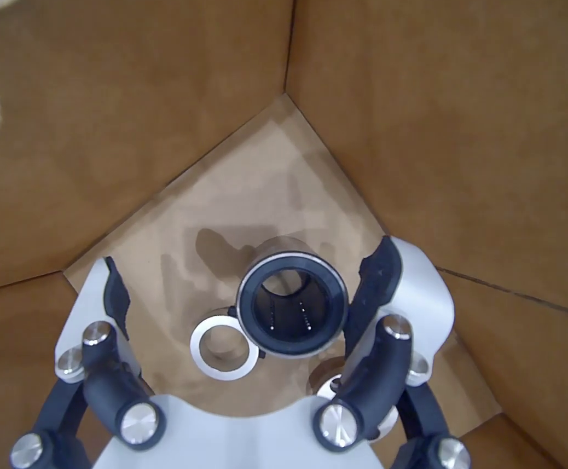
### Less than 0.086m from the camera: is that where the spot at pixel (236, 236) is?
No

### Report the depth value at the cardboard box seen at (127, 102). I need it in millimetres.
Approximately 83mm

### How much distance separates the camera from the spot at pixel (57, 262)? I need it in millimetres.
Approximately 158mm

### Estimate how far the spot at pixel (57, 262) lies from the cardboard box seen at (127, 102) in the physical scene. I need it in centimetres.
Approximately 14.4cm

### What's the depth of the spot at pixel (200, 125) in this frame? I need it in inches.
Approximately 5.2in

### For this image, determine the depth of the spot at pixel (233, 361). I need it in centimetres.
Approximately 18.5cm

